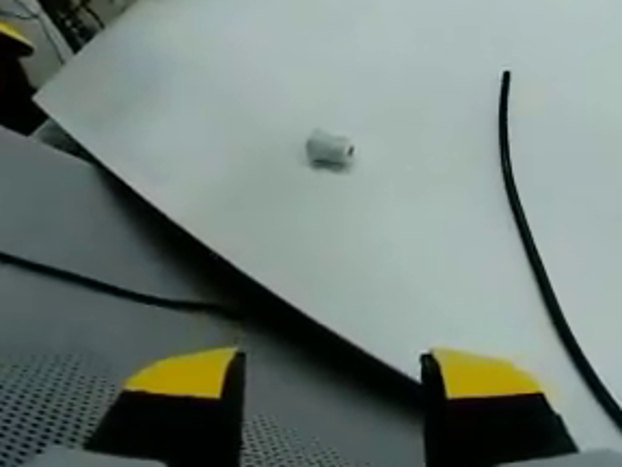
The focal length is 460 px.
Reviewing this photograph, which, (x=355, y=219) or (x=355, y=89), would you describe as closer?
(x=355, y=219)

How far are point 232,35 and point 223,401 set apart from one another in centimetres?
44.4

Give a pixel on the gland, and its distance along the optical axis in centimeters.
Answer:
[333, 150], 31.6 centimeters

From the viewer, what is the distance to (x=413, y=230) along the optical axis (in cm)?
28.1

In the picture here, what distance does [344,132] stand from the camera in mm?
338

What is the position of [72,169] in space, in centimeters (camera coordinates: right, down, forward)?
(-21.5, -4.9, 36.8)

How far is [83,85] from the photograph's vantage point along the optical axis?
0.503 m

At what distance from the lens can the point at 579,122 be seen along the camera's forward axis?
10.92 inches

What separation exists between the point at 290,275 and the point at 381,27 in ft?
0.823

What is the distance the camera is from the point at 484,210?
0.272 m

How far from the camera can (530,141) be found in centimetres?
28.4

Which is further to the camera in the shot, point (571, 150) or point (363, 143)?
point (363, 143)

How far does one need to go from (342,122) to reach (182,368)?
0.273 m

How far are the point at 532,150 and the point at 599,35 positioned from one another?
0.149m

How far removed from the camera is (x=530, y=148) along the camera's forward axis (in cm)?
28.2

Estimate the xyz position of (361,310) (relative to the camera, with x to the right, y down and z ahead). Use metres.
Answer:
(0.029, 0.046, 0.266)

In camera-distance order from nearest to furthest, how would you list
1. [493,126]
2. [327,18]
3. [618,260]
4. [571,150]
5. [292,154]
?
[618,260] < [571,150] < [493,126] < [292,154] < [327,18]

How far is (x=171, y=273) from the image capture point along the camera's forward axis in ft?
1.022
